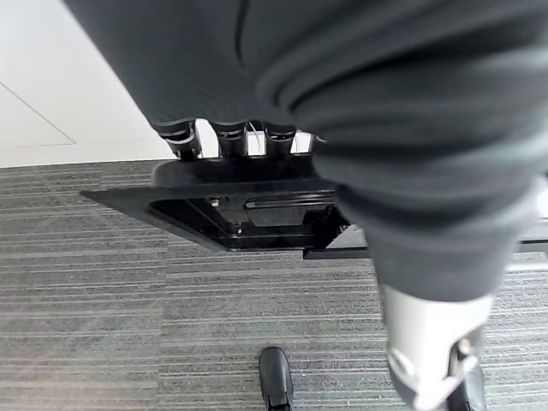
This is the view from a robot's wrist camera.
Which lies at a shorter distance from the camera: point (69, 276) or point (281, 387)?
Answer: Point (281, 387).
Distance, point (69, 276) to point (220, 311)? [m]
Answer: Around 0.401 m.
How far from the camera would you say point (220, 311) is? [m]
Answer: Around 0.666 m.
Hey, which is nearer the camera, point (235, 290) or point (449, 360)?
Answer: Point (449, 360).
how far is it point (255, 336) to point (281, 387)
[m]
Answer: Around 0.123 m.
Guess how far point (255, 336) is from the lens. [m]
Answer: Around 0.654 m.
